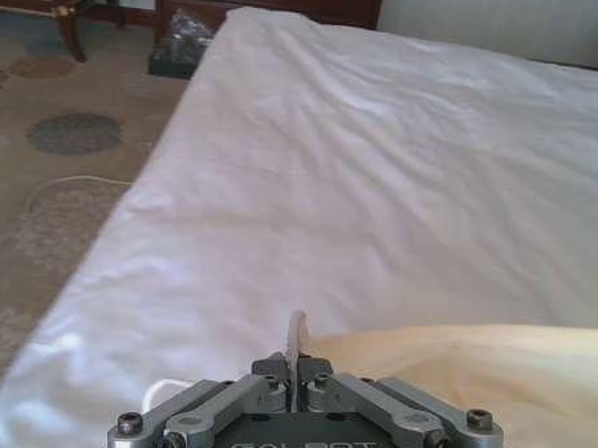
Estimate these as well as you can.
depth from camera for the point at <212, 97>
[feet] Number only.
3.0
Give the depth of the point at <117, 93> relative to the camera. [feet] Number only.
7.8
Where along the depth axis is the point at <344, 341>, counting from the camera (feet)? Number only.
1.6
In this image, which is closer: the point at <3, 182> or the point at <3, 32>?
point at <3, 182>
